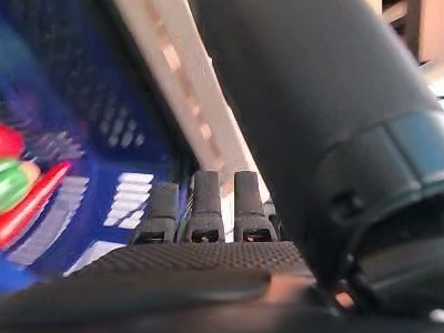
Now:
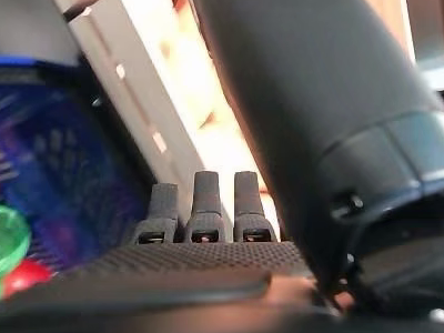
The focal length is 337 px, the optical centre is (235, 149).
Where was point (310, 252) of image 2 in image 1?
on the gripper
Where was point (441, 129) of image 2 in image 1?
on the gripper
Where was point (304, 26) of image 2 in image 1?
moved
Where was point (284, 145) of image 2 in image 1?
on the gripper
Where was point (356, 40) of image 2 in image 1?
on the gripper
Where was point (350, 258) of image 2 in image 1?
on the gripper
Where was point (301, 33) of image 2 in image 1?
moved
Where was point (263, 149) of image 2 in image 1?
on the gripper
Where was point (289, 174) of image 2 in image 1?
on the gripper
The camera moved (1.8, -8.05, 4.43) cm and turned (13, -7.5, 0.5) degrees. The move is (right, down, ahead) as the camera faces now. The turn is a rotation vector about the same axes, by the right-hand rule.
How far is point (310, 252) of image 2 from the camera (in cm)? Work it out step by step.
Match in image 1: it moves with the camera, so can't triangulate
Depth ≈ 6.1 cm
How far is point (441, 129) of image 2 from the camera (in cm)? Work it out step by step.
Match in image 1: it moves with the camera, so can't triangulate
Depth ≈ 5.6 cm
